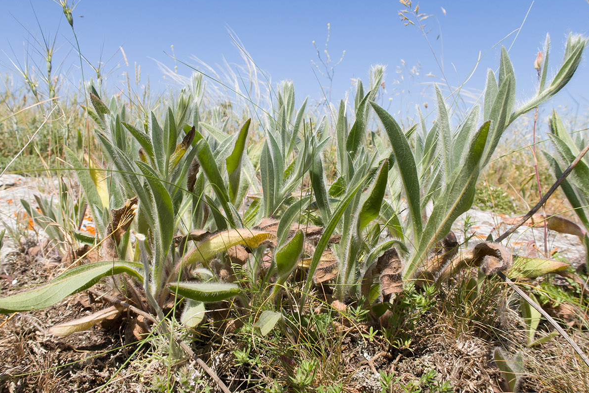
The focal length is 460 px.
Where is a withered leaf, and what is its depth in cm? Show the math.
Position in the image: (551, 224)
Endpoints: (503, 219), (584, 230)
Apparent span = √((584 - 503)² + (230 - 219)²) = 82 px
Real span ≈ 8.9 cm
Depth = focal length × real span / apparent span = 460 × 8.9 / 82 = 49.9 cm
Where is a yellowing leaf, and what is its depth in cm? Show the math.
Position in the image: (225, 244)
Endpoints: (180, 261), (271, 234)
Apparent span = √((271 - 180)² + (261 - 234)²) = 95 px
Real span ≈ 8.3 cm
Depth = focal length × real span / apparent span = 460 × 8.3 / 95 = 40.2 cm
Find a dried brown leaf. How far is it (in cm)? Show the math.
Position in the image: (480, 260)
Endpoints: (438, 276), (511, 253)
Apparent span = √((511 - 438)² + (276 - 253)²) = 77 px
Real span ≈ 6.4 cm
Depth = focal length × real span / apparent span = 460 × 6.4 / 77 = 38.2 cm
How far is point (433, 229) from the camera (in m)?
0.392
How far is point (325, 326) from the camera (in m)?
0.384
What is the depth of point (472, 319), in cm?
41.9
